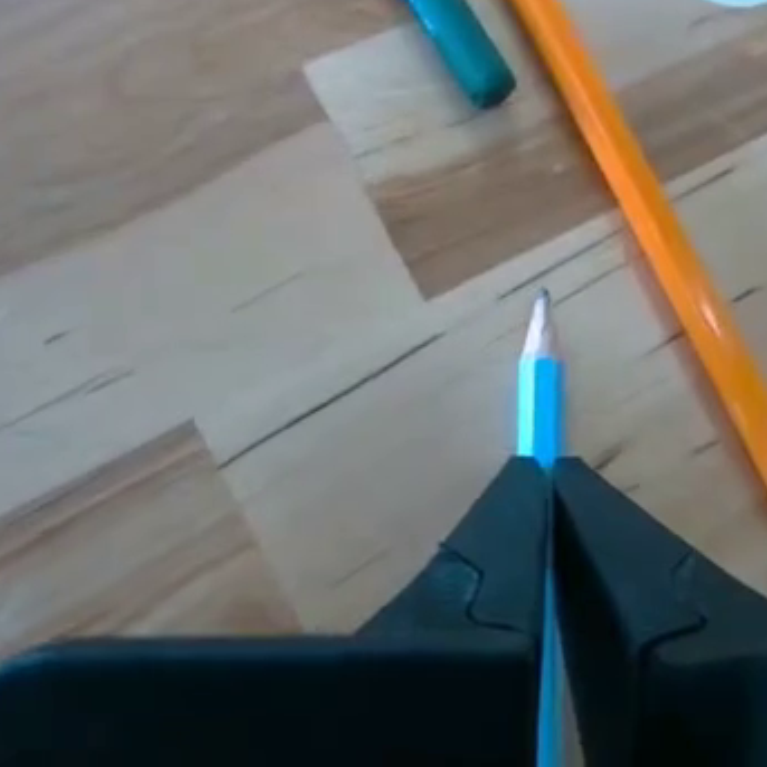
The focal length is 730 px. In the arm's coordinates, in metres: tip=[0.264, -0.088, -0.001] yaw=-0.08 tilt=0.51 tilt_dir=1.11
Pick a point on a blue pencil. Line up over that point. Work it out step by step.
Blue pencil: pixel (535, 392)
Spot straight below the gripper: (539, 494)
Error right in the image ≈ -0.001 m
Error up in the image ≈ 0.017 m
Image right, in the arm's axes = (cos(yaw), sin(yaw)) = (cos(-0.08), sin(-0.08)) = (0.997, -0.080)
Image up, in the arm's axes = (-sin(yaw), cos(yaw)) = (0.080, 0.997)
Move = error right * image right + error up * image up = -0.001 * (0.997, -0.080) + 0.017 * (0.080, 0.997) = (0.000, 0.017) m
Goal = tip + move = (0.264, -0.088) + (0.000, 0.017) = (0.264, -0.071) m
Length of the move = sqrt(0.000^2 + 0.017^2) = 0.017 m
Already lined up (within 0.02 m)? 0.017 < 0.02, so yes
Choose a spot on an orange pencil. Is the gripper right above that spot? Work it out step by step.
Orange pencil: pixel (683, 298)
Spot straight below the gripper: (539, 494)
Error right in the image ≈ 0.023 m
Error up in the image ≈ 0.033 m
Image right, in the arm's axes = (cos(yaw), sin(yaw)) = (cos(-0.08), sin(-0.08)) = (0.997, -0.080)
Image up, in the arm's axes = (-sin(yaw), cos(yaw)) = (0.080, 0.997)
Move = error right * image right + error up * image up = 0.023 * (0.997, -0.080) + 0.033 * (0.080, 0.997) = (0.026, 0.031) m
Goal = tip + move = (0.264, -0.088) + (0.026, 0.031) = (0.290, -0.057) m
Length of the move = sqrt(0.026^2 + 0.031^2) = 0.040 m
Lined up (within 0.02 m)? 0.040 >= 0.02, so no
